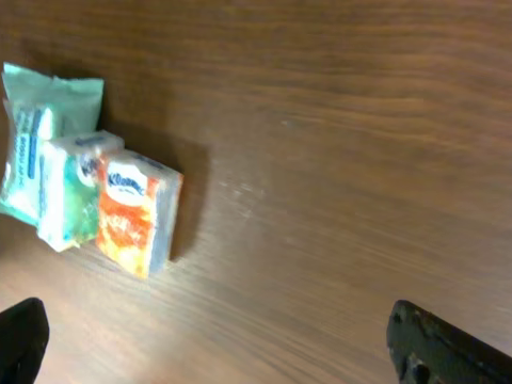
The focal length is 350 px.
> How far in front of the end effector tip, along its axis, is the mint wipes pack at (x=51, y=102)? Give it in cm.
Approximately 16.7 centimetres.
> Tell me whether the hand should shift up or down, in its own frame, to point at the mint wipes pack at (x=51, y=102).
It's up in the gripper's frame.
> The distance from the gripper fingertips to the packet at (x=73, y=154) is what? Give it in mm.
roughly 158 millimetres
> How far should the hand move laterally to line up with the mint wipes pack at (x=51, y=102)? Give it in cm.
11.3 centimetres left, more or less.
